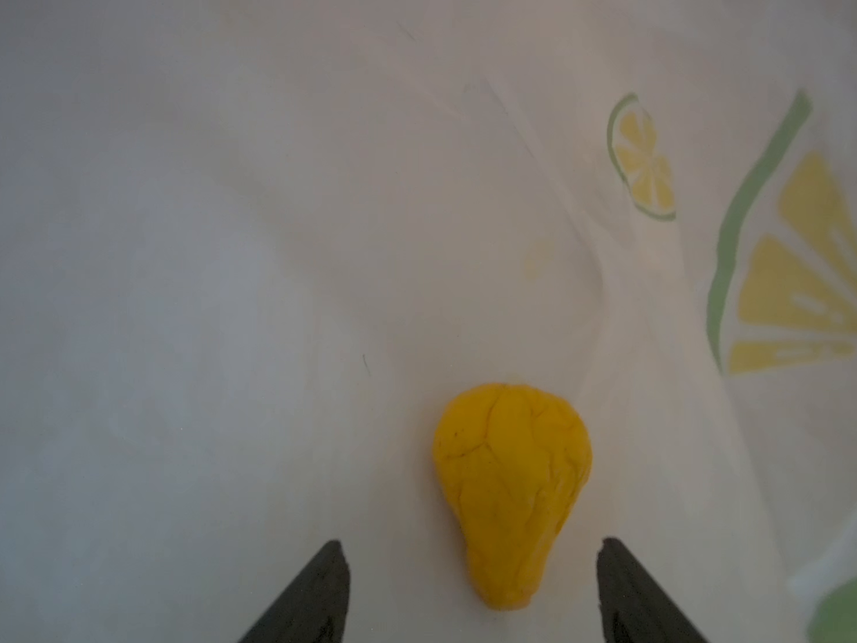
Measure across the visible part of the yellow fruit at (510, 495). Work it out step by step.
True size ≈ 5.6 cm
Opposite edges: (434, 461), (564, 520)
Size in pixels = √((564 - 434)² + (520 - 461)²) = 143 px
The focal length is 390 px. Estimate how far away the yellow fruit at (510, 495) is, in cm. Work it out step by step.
Depth = focal length · true size / size in pixels = 390 · 5.6 / 143 = 15.3 cm
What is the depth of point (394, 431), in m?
0.173
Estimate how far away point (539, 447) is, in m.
0.154
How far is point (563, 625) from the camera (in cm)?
18.3
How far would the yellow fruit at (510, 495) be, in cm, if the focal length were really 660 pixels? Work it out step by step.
Depth = focal length · true size / size in pixels = 660 · 5.6 / 143 = 25.8 cm
